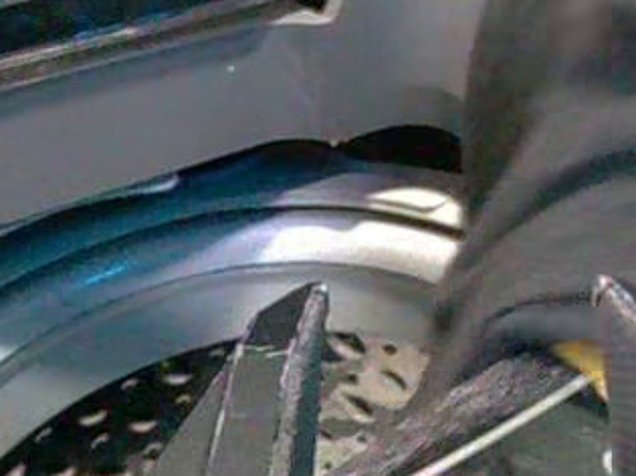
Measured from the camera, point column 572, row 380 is 17cm away.
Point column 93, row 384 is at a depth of 49cm.
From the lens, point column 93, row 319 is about 47cm away.
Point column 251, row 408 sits 8cm from the camera.
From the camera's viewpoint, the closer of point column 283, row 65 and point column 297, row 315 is point column 297, row 315.
